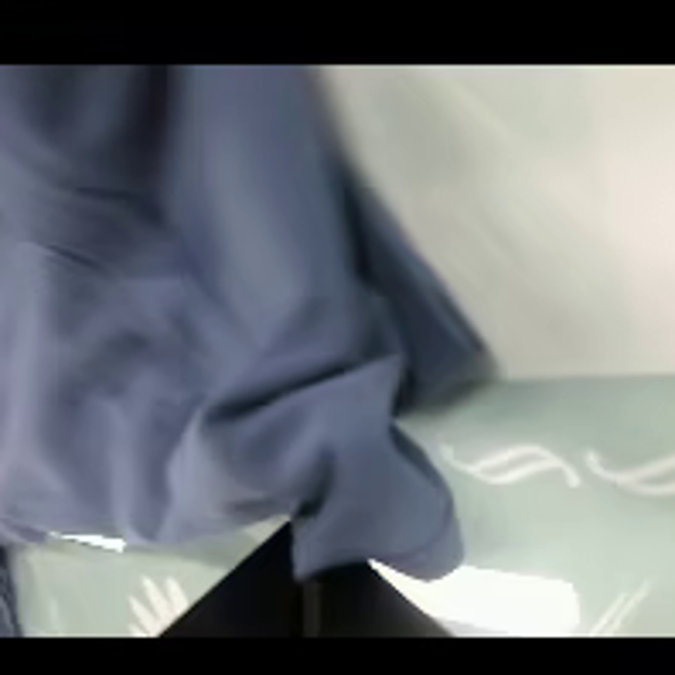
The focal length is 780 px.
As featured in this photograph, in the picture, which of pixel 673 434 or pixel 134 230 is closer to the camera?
pixel 673 434

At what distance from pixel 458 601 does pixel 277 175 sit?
115 mm

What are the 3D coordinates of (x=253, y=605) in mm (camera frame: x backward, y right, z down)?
(-139, -15, 49)

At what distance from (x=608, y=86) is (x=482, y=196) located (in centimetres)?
3.0

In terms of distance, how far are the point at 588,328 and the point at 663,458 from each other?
28 millimetres

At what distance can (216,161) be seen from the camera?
0.17 meters

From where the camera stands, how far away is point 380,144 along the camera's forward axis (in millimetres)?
164

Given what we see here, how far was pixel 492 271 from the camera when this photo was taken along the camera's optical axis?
6.20 inches

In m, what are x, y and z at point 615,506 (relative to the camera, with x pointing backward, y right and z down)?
(-0.159, 0.056, 0.034)

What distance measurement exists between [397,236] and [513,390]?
4.1cm

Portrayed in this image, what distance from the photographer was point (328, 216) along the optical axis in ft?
0.55

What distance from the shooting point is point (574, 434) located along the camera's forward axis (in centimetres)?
15.9

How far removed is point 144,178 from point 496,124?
9.0cm

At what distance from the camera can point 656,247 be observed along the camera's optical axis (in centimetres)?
13.6

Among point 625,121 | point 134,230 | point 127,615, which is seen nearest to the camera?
point 625,121

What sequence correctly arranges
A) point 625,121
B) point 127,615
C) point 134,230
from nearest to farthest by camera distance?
point 625,121 → point 134,230 → point 127,615

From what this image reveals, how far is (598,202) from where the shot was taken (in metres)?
0.14

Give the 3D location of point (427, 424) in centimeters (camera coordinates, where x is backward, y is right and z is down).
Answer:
(-18.4, 2.1, 2.0)

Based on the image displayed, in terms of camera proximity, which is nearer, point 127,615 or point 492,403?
point 492,403

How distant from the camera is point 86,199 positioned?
20.2 cm

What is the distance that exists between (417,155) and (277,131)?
0.03 m

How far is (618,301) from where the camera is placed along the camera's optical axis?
144 millimetres

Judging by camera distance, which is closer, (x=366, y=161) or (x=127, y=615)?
(x=366, y=161)
